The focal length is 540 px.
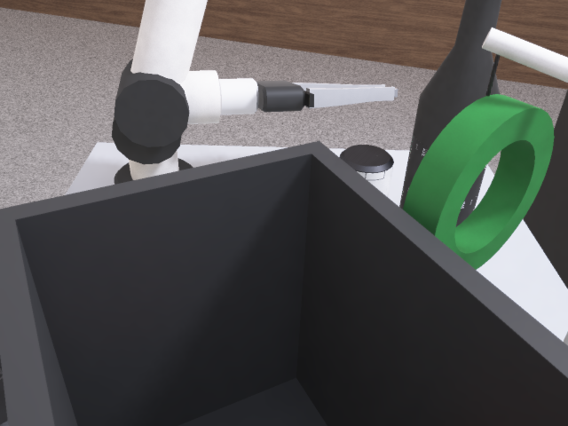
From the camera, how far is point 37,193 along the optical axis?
6.970 ft

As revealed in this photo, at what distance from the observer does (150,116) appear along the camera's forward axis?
56.6 cm

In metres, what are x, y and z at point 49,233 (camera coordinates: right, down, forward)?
(-0.124, 0.011, 0.287)

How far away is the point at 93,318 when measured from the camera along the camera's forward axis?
1.082 ft

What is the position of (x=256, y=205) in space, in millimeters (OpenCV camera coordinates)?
(-18, -5, 343)

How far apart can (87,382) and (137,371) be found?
0.107 ft

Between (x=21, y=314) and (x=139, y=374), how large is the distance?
0.553 ft

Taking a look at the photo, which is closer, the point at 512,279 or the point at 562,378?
the point at 562,378

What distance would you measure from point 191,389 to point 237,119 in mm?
2426

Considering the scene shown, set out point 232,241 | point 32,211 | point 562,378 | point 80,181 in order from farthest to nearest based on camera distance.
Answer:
1. point 80,181
2. point 232,241
3. point 32,211
4. point 562,378

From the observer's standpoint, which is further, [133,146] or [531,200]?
[133,146]

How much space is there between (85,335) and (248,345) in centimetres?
12.6

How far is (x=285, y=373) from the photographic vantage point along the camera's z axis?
0.454 m

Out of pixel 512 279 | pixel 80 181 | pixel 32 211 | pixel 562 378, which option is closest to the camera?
pixel 562 378

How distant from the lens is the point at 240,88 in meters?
0.604

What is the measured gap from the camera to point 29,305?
0.737ft

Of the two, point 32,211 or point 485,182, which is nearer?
point 32,211

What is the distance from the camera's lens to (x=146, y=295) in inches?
13.38

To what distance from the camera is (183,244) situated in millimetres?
332

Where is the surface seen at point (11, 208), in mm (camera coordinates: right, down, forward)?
(-142, -3, 282)

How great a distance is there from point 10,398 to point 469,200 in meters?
0.453

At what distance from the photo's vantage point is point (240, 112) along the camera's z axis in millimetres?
617

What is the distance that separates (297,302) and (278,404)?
9.4 centimetres
